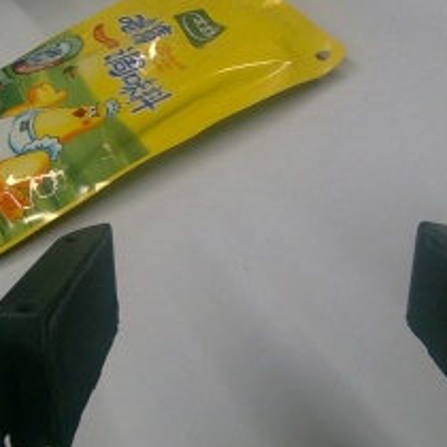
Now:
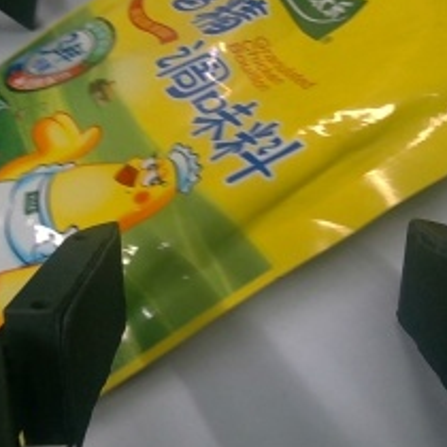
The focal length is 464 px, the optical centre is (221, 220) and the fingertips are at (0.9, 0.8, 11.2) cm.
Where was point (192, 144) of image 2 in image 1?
[118, 98]
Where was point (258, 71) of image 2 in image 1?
[161, 63]
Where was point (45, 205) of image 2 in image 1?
[32, 127]
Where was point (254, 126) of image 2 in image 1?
[151, 88]
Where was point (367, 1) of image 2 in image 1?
[227, 28]
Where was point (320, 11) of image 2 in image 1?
[203, 34]
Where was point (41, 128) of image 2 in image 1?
[33, 91]
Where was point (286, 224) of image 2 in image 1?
[160, 133]
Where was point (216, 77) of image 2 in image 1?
[137, 66]
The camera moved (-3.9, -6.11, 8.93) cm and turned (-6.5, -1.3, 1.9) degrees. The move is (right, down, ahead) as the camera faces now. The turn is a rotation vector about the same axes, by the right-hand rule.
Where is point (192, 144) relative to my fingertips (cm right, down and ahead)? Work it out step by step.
Same point in image 1: (118, 98)
Lens distortion: small
Corrected for the turn = (118, 98) rotated by (6.5, 1.3, -1.9) degrees = (120, 44)
Parallax in y = 44 − 144 = -100 px
Pixels from centre = 44 − 220 = -176 px
Depth = (focal length × move down − pixels from centre × move ahead) / parallax = (464 × (-6.11) − (-176) × 8.93) / (-100) = (-2835.04 − (-1571.68)) / (-100) = -1263.36 / (-100) = 12.6 cm
Right of the camera = (x − centre x) × depth / focal length = (192 − 221) × 12.6 / 464 = -0.8 cm
Down from the camera = (y − centre y) × depth / focal length = (144 − 220) × 12.6 / 464 = -2.1 cm
From the fingertips = (right, down, depth) − fingertips = (-0.8, -2.1, 12.6) − (0.9, 0.8, 11.2) = (-1.7, -2.9, 1.4) cm
Between the fingers? no
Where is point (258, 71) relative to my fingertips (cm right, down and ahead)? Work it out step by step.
Same point in image 1: (161, 63)
Lens distortion: small
Corrected for the turn = (161, 63) rotated by (6.5, 1.3, -1.9) degrees = (163, 4)
Parallax in x = 163 − 258 = -95 px
Pixels from centre = 163 − 221 = -58 px
Depth = (focal length × move right − pixels from centre × move ahead) / parallax = (464 × (-3.9) − (-58) × 8.93) / (-95) = (-1809.6 − (-517.94)) / (-95) = -1291.66 / (-95) = 13.6 cm
Right of the camera = (x − centre x) × depth / focal length = (258 − 221) × 13.6 / 464 = 1.1 cm
Down from the camera = (y − centre y) × depth / focal length = (71 − 220) × 13.6 / 464 = -4.4 cm
From the fingertips = (right, down, depth) − fingertips = (1.1, -4.4, 13.6) − (0.9, 0.8, 11.2) = (0.2, -5.2, 2.4) cm
Between the fingers? no
